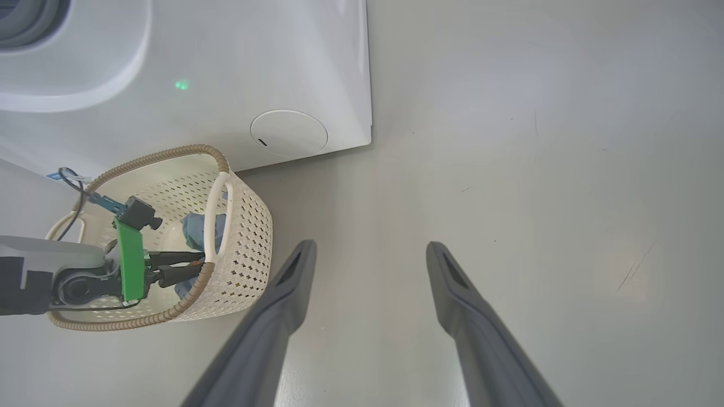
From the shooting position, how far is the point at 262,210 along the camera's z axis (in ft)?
1.32

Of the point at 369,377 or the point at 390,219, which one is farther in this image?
the point at 390,219

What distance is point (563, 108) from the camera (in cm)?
37.9

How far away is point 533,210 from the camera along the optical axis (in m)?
0.34

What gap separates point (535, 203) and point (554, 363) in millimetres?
179

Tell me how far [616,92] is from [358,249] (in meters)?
0.42

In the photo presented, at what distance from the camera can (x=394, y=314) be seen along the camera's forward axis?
1.125ft

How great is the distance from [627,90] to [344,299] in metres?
0.48

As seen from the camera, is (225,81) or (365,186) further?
(365,186)

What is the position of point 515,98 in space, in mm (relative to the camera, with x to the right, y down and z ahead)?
(228, -154, 406)

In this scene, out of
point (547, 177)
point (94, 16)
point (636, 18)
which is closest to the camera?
point (94, 16)

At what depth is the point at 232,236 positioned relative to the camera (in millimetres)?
314

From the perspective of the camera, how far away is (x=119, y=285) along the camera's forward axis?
0.27 m

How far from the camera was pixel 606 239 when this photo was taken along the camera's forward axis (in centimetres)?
30.7

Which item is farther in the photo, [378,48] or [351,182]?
[378,48]

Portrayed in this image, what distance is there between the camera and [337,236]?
405mm

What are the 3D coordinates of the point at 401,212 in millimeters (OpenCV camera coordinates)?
(57, 14, 390)

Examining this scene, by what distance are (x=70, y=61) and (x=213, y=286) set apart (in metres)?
0.29

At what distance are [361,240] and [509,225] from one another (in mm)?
193

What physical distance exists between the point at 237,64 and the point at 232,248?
0.20 m

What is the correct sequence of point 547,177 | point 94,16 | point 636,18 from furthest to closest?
point 636,18 > point 547,177 > point 94,16

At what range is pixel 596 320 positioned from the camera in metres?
0.28

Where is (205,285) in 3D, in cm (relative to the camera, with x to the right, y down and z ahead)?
(-15.4, 8.3, 27.0)
